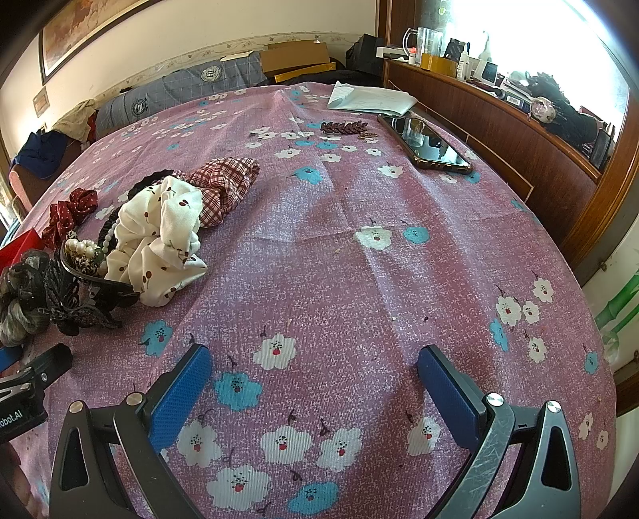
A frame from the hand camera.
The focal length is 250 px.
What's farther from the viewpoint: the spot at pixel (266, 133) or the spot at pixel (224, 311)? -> The spot at pixel (266, 133) is further away.
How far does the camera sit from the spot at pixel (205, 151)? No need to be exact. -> It's roughly 25 cm from the lens.
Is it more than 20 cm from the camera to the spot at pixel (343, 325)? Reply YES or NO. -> NO
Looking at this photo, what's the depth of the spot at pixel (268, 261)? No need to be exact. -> Somewhere near 15 cm.
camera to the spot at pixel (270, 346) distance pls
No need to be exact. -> Approximately 12 cm.
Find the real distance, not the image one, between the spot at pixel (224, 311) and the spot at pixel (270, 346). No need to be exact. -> approx 3 cm
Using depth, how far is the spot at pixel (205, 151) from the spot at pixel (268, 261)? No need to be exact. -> About 21 cm, straight-line.
